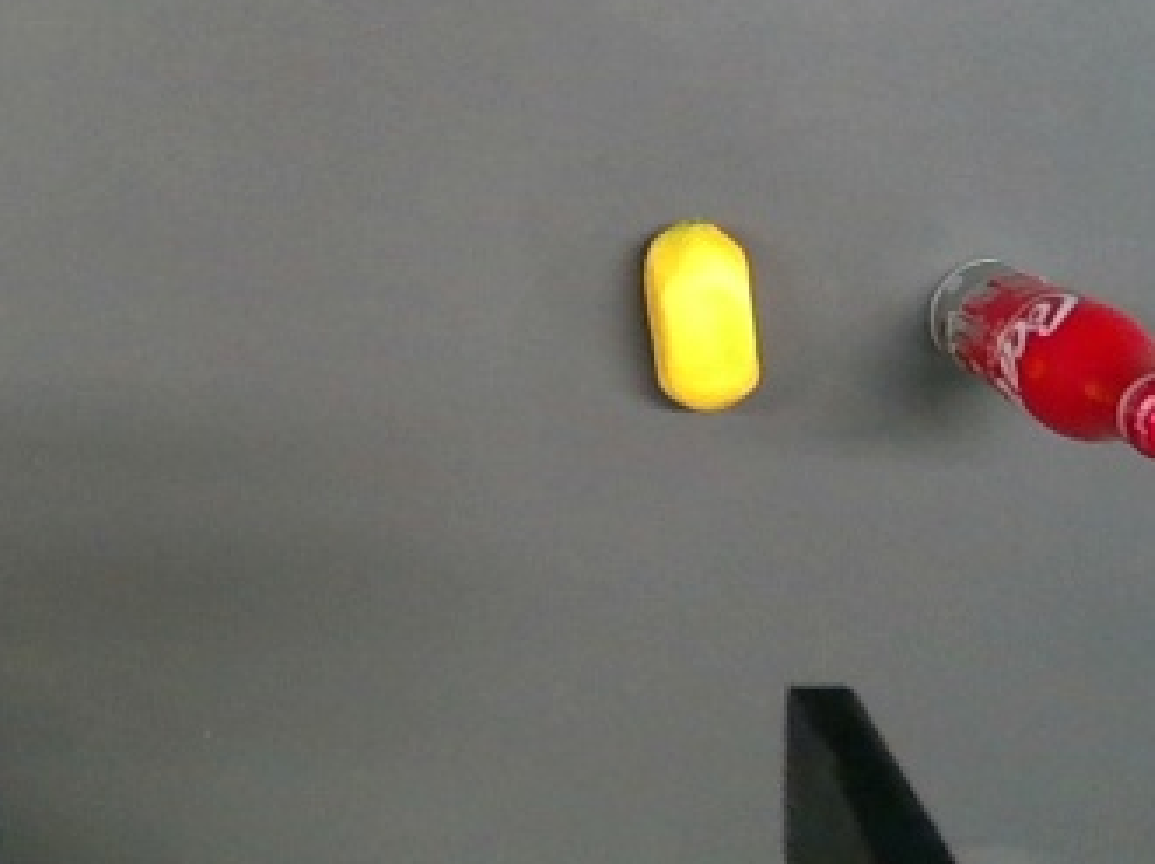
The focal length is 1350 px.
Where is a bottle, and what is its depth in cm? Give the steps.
Pixel: (1065, 355)
Opposite edges: (1051, 428), (1111, 309)
Apparent size = √((1111 − 1051)² + (428 − 309)²) = 133 px
Actual size ≈ 4.9 cm
Distance = focal length × actual size ÷ apparent size = 1350 × 4.9 ÷ 133 = 49.7 cm
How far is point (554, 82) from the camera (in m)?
0.594
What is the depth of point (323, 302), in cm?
61.0
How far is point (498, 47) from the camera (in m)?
0.592
